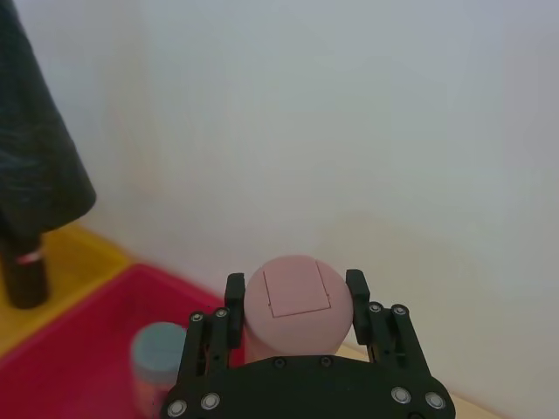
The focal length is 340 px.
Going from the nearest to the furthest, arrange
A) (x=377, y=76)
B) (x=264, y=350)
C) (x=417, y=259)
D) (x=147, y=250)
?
(x=264, y=350) < (x=377, y=76) < (x=417, y=259) < (x=147, y=250)

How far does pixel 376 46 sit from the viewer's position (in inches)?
9.22

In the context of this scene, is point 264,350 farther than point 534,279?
No

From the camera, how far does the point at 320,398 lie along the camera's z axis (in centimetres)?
9.8

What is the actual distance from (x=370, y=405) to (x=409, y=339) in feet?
0.157

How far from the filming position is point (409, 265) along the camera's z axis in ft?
0.968

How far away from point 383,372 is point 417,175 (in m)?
0.187

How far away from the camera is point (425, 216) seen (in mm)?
271

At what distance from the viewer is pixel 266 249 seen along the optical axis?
1.165 ft

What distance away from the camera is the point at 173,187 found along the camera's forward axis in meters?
0.373

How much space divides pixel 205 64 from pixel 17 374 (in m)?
0.302

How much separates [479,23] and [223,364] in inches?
9.22

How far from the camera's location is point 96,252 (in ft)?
1.297

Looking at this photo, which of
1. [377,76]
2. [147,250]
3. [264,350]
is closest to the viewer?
[264,350]

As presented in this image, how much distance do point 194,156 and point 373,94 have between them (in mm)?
184

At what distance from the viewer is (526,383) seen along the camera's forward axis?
29.2 centimetres

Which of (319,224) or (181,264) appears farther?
(181,264)

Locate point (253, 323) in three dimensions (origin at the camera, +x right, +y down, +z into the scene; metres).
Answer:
(-0.012, 0.050, 0.149)

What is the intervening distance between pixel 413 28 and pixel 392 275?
19.6cm

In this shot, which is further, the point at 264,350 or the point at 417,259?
the point at 417,259

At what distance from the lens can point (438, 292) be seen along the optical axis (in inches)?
11.55

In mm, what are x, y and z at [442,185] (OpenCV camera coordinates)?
(121, -18, 256)

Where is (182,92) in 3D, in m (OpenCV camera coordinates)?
(-0.092, -0.109, 0.318)
